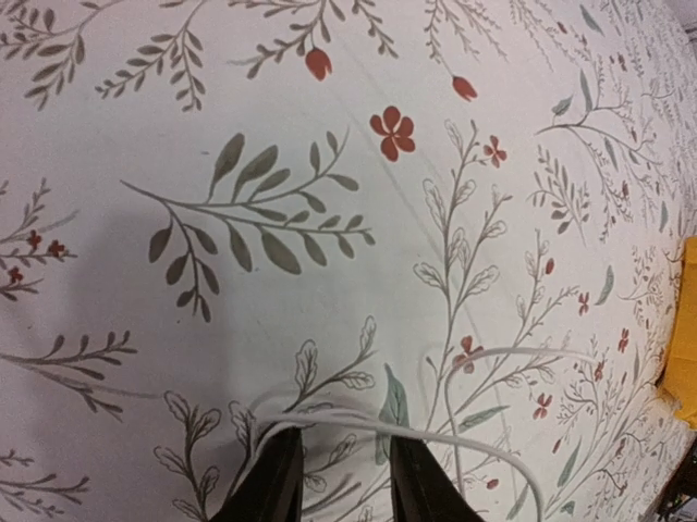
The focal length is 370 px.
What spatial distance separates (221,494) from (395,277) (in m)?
0.082

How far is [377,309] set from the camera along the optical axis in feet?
0.350

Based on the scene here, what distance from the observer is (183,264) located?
8.4 cm

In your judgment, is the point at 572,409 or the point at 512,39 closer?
the point at 512,39

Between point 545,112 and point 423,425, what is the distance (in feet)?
0.466

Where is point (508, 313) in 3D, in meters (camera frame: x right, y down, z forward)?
(0.062, 0.022, 0.131)

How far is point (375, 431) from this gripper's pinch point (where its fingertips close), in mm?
16

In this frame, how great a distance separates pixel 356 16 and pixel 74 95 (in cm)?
8.8

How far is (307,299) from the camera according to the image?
3.86 inches

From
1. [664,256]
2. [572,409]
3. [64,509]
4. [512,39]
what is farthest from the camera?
[664,256]

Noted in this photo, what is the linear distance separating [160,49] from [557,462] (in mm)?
244

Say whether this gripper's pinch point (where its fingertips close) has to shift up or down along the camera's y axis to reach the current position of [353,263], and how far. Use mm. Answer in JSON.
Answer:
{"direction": "up", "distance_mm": 50}

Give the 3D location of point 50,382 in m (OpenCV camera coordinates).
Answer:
(-0.073, 0.031, 0.069)

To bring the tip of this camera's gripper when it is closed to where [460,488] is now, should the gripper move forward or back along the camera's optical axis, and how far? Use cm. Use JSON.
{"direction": "forward", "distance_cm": 3.1}

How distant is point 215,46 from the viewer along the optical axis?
8.6 cm

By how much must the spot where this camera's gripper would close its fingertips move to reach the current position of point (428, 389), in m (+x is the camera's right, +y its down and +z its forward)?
(0.027, -0.007, 0.022)

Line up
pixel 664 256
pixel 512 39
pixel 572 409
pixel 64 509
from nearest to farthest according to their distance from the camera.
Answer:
pixel 64 509 → pixel 512 39 → pixel 572 409 → pixel 664 256

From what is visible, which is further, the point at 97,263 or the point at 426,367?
the point at 426,367

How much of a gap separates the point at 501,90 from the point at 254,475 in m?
0.154

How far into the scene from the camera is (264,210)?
9.3 cm

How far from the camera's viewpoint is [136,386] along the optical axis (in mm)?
79

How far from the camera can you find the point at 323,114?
0.099 meters

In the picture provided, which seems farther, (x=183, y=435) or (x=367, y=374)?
(x=367, y=374)

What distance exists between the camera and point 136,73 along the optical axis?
7.7 cm

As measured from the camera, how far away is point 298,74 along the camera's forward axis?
9.6 cm

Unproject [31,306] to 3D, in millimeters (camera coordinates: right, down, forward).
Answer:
(-76, 12, 67)

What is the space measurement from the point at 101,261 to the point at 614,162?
9.72 inches
